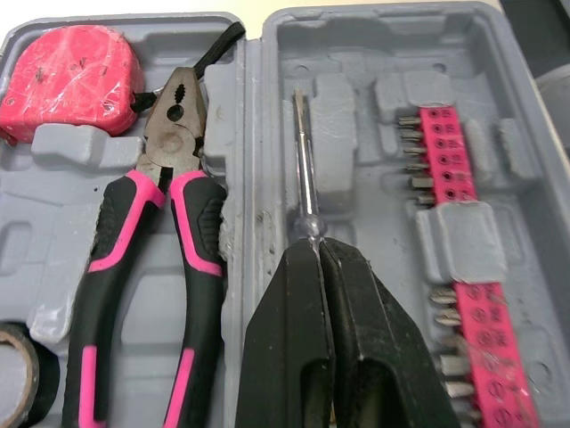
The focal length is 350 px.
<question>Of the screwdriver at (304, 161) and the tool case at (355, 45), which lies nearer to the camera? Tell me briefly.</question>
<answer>The screwdriver is closer to the camera.</answer>
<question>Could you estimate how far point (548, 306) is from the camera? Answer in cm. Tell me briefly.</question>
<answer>I'd say 13 cm.</answer>
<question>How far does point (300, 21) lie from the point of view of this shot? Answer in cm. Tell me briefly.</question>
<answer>Estimated at 17 cm.</answer>
